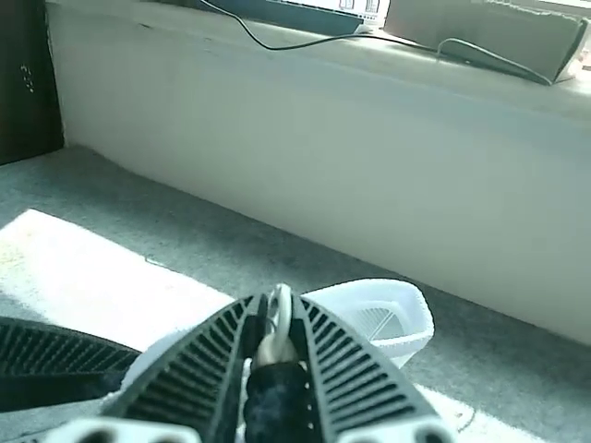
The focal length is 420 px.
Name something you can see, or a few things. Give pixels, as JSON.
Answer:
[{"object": "pouch", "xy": [388, 318]}]

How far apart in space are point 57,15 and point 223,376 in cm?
71.8

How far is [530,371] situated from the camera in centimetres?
44.1

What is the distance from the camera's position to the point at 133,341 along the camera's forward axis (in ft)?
1.319

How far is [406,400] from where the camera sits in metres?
0.084

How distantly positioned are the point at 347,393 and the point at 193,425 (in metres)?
0.031

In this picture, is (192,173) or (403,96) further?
(192,173)

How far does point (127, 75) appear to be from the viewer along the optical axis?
60.6 centimetres

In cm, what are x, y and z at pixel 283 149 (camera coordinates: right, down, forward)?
(-3.0, -9.5, 54.5)

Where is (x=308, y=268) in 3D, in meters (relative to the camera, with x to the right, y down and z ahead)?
(0.003, 0.061, 0.548)

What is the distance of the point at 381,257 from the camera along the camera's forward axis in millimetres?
551

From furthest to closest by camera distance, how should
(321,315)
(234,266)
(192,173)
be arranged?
(192,173) → (234,266) → (321,315)

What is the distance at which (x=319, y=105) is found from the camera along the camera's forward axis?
0.499 meters

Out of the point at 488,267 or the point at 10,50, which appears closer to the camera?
the point at 488,267

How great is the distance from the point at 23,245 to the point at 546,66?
609 millimetres

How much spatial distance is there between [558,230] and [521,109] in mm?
140

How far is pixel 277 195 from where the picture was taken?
578 millimetres

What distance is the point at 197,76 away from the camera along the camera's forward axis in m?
0.556
